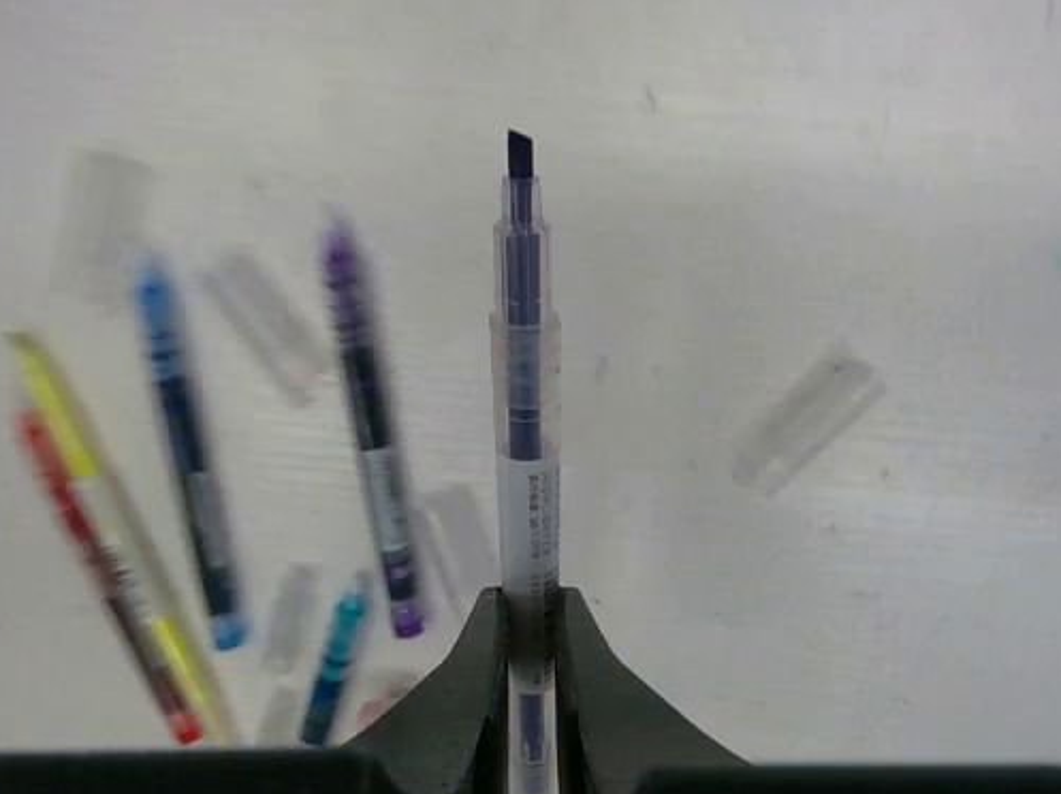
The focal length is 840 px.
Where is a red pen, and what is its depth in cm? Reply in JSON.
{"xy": [159, 679], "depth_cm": 26.8}
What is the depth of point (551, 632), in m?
0.140
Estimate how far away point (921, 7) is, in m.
0.185
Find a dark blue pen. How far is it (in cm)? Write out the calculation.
Pixel: (159, 310)
Edges: (149, 264), (232, 648)
Size in the image = sqrt((232 - 149)**2 + (648 - 264)**2) = 393 px
Real size ~ 11.6 cm
Depth = focal length * real size / size in the image = 840 * 11.6 / 393 = 24.8 cm
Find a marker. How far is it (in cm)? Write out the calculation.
Pixel: (349, 310)
Edges: (335, 227), (412, 634)
Size in the image = sqrt((412 - 335)**2 + (634 - 227)**2) = 414 px
Real size ~ 11.6 cm
Depth = focal length * real size / size in the image = 840 * 11.6 / 414 = 23.5 cm
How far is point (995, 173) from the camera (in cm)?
19.4
